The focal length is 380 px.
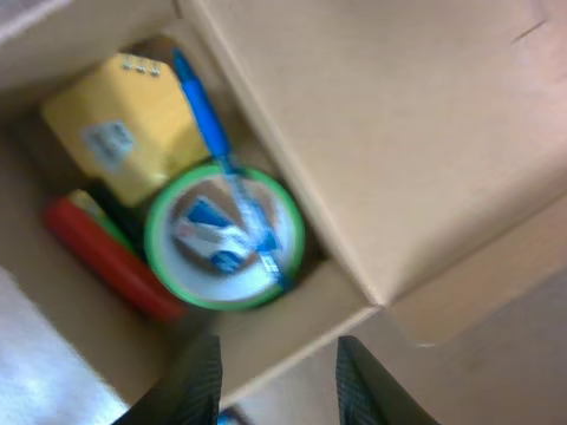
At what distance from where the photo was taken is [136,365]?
0.701ft

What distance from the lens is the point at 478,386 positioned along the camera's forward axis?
1.150 feet

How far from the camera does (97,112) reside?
0.231m

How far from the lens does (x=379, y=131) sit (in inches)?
7.01

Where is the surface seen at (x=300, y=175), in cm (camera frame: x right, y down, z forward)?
(0.8, -1.7, 17.6)

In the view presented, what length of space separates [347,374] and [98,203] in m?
0.216

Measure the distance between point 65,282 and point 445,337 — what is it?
0.623 ft

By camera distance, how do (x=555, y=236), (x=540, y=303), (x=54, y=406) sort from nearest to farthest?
(x=555, y=236)
(x=54, y=406)
(x=540, y=303)

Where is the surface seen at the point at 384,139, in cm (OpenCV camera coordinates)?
(4.7, -3.4, 17.9)

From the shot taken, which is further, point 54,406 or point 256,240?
point 54,406

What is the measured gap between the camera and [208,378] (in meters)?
0.080

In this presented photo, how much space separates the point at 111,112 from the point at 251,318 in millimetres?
154

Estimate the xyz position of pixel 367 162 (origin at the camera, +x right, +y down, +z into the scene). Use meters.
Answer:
(0.040, -0.024, 0.180)

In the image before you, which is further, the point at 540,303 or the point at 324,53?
the point at 540,303

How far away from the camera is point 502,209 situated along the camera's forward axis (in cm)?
19.7

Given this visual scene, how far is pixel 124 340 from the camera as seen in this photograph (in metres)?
0.220

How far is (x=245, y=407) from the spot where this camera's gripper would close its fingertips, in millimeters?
253

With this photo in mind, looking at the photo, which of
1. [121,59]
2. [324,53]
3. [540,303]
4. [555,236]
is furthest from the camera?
[540,303]

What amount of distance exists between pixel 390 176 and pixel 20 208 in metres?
0.191

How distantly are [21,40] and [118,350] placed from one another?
0.156 meters

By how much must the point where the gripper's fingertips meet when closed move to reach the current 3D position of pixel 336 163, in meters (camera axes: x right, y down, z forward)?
(0.025, -0.057, 0.083)

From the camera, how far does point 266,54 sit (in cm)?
16.2

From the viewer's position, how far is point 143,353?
229 millimetres

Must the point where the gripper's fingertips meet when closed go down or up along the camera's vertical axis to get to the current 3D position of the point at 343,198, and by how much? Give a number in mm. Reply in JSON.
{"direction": "up", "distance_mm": 41}

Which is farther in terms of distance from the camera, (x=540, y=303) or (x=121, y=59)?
(x=540, y=303)

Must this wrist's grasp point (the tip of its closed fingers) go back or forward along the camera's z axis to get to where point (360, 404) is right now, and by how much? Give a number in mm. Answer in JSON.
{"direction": "back", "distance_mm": 25}

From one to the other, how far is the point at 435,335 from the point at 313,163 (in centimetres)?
9.6
